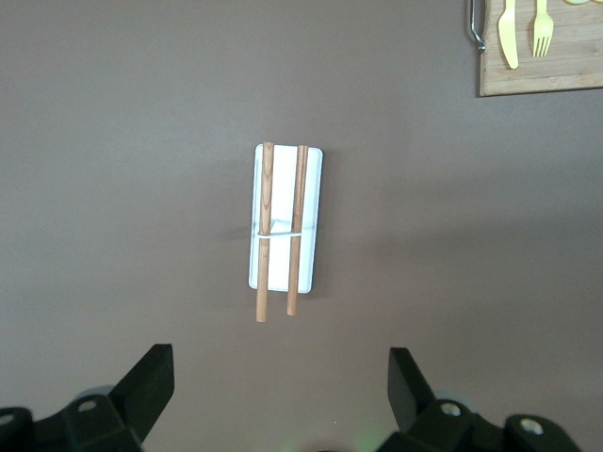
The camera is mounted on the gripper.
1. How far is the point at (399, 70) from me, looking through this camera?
The estimated depth of the point at (399, 70) from the camera is 0.556 m.
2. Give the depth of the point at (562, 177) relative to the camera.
The point at (562, 177) sits 0.575 m from the camera.
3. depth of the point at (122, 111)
Relative to the camera, the point at (122, 111) sits at a depth of 0.583 m.
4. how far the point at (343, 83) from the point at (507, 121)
The segment joining the point at (343, 83) and the point at (507, 121) has a length of 0.262 m.
